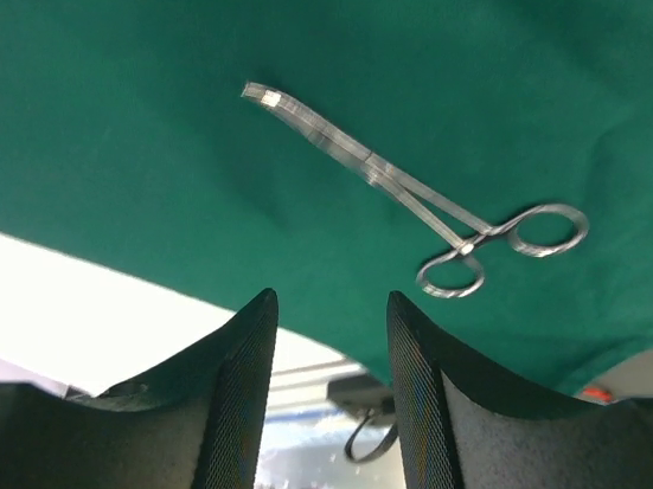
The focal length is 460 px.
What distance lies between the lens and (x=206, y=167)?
14.4cm

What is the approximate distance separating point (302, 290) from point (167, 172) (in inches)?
3.16

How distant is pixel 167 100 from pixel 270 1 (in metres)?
0.041

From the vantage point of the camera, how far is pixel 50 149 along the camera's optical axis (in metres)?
0.140

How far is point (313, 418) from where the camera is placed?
33.5 cm

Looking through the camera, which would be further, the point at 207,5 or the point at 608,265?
the point at 608,265

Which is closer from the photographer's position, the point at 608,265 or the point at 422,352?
the point at 422,352

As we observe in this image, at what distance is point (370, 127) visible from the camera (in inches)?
5.07

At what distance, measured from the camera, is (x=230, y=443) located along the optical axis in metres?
0.076

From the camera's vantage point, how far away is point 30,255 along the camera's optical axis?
188 millimetres

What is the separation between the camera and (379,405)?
0.301m

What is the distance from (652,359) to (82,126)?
0.281 meters

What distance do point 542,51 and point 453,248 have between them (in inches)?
3.15

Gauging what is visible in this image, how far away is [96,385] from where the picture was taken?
31.3 centimetres

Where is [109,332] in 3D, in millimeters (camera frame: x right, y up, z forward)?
(-114, -46, 245)

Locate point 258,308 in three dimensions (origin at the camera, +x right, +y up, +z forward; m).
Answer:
(-0.017, -0.016, 0.119)

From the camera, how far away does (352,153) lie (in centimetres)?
13.6

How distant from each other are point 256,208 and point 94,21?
7.3 centimetres

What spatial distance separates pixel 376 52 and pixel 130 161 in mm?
82

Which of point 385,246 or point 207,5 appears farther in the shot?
point 385,246

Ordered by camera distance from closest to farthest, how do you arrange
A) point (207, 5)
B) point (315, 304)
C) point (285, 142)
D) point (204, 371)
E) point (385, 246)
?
point (204, 371)
point (207, 5)
point (285, 142)
point (385, 246)
point (315, 304)

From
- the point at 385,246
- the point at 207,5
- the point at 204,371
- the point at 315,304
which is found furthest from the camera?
the point at 315,304

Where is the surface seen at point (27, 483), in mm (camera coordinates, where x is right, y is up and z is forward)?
(-21, -17, 32)
